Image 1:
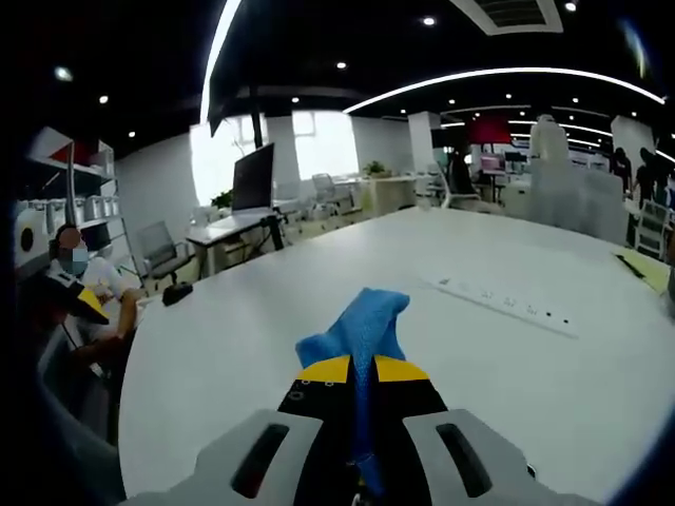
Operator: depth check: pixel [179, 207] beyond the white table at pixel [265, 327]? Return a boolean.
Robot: True
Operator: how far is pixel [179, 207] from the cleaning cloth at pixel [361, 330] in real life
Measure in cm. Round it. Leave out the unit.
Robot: 458
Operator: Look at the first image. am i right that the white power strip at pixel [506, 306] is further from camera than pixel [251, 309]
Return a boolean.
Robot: False
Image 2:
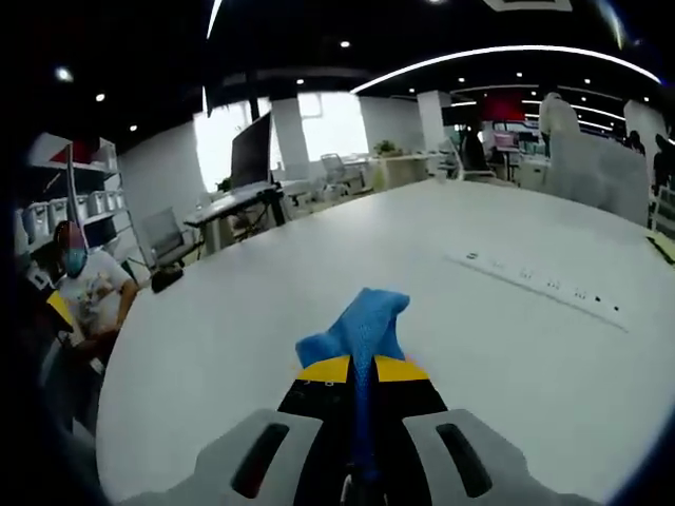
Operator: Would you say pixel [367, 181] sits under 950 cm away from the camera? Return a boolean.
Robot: True
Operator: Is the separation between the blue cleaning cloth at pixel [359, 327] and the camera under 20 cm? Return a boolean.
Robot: True
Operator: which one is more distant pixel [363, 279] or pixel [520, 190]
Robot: pixel [520, 190]
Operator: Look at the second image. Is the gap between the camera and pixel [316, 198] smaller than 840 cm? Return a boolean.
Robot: True
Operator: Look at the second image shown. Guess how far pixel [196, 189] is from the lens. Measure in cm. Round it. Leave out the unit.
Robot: 328
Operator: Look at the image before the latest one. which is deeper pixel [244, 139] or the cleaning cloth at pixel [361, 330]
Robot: pixel [244, 139]
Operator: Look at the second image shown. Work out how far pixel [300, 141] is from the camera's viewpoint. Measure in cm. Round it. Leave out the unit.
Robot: 420
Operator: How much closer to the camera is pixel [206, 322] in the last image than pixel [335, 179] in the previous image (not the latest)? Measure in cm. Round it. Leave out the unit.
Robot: 473
